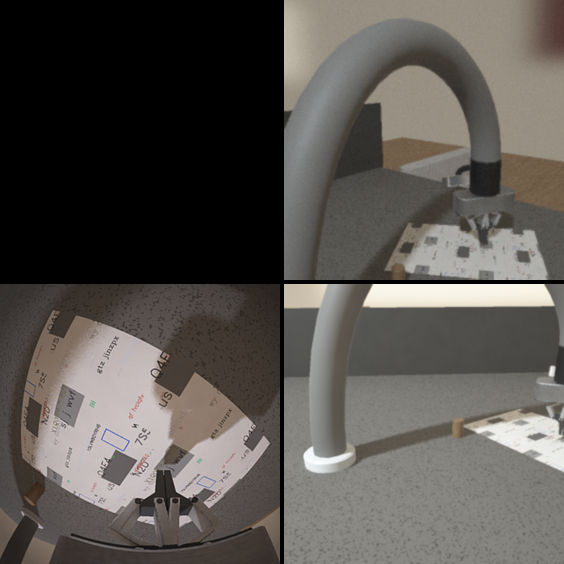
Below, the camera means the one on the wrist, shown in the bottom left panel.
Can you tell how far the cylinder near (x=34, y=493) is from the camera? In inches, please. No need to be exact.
6 in.

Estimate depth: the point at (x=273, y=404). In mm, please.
93 mm.

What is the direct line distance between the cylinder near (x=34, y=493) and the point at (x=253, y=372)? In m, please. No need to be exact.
0.33 m.

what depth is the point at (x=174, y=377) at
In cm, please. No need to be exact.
10 cm.

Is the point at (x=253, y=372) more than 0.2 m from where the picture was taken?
No.

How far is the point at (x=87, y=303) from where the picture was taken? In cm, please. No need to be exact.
8 cm.

